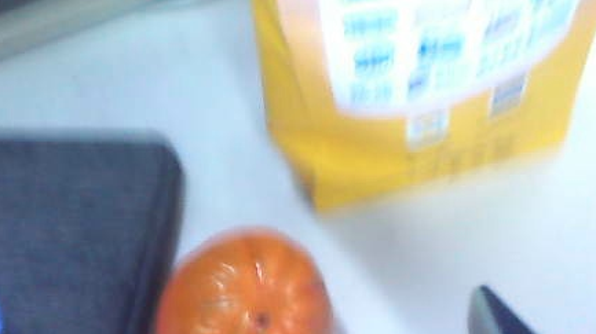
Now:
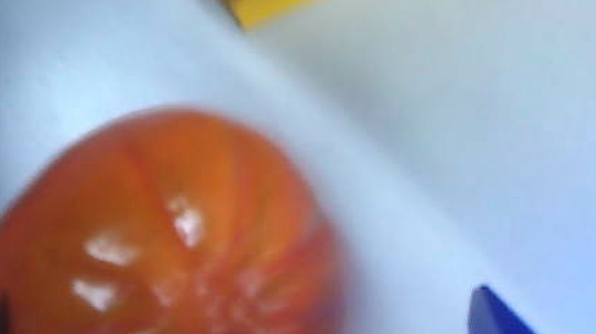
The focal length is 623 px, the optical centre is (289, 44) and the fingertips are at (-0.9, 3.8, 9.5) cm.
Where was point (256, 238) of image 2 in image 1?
[286, 279]
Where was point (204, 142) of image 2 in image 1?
[273, 240]
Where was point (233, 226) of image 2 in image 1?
[277, 271]
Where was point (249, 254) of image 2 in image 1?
[282, 284]
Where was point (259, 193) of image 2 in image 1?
[290, 262]
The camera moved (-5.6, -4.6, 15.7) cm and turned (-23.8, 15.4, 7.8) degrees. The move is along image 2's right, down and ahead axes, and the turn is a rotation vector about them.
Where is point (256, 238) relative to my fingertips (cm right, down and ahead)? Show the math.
In image 1: (286, 279)
Lens distortion: small
With the camera's turn undone = (286, 279) rotated by (23.8, -15.4, -7.8) degrees = (132, 22)
Shift in y = 22 - 238 = -216 px
Pixels from centre = 22 - 44 = -22 px
Depth = (focal length * move down - pixels from centre * move ahead) / shift = (623 * (-4.6) - (-22) * 15.7) / (-216) = (-2865.8 - (-345.4)) / (-216) = -2520.4 / (-216) = 11.7 cm
Right of the camera = (x - centre x) * depth / focal length = (256 - 289) * 11.7 / 623 = -0.6 cm
Down from the camera = (y - centre y) * depth / focal length = (238 - 44) * 11.7 / 623 = 3.6 cm
From the fingertips = (right, down, depth) - fingertips = (-0.6, 3.6, 11.7) - (-0.9, 3.8, 9.5) = (0.3, -0.2, 2.2) cm
Between the fingers? no
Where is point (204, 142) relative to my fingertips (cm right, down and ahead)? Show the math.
In image 1: (273, 240)
Lens distortion: small
With the camera's turn undone = (273, 240) rotated by (23.8, -15.4, -7.8) degrees = (112, -12)
Shift in y = -12 - 142 = -154 px
Pixels from centre = -12 - 44 = -56 px
Depth = (focal length * move down - pixels from centre * move ahead) / shift = (623 * (-4.6) - (-56) * 15.7) / (-154) = (-2865.8 - (-879.2)) / (-154) = -1986.6 / (-154) = 12.9 cm
Right of the camera = (x - centre x) * depth / focal length = (204 - 289) * 12.9 / 623 = -1.8 cm
Down from the camera = (y - centre y) * depth / focal length = (142 - 44) * 12.9 / 623 = 2.0 cm
From the fingertips = (right, down, depth) - fingertips = (-1.8, 2.0, 12.9) - (-0.9, 3.8, 9.5) = (-0.9, -1.8, 3.4) cm
Between the fingers? no
